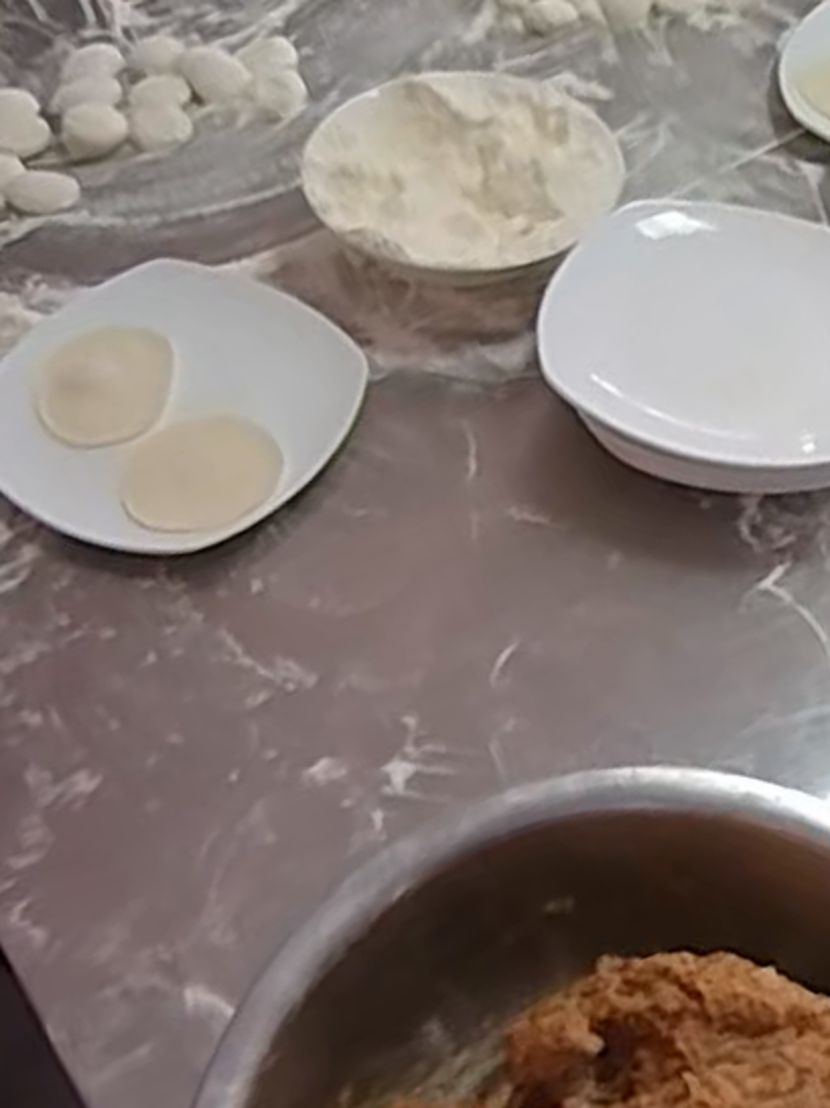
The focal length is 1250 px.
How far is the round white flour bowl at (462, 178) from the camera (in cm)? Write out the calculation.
Opposite edges: (300, 178), (625, 178)
Real span ≈ 18.0 cm
Span in the image = 625 − 300 = 325 px
Distance = focal length × real span / span in the image = 1250 × 18.0 / 325 = 69.2 cm
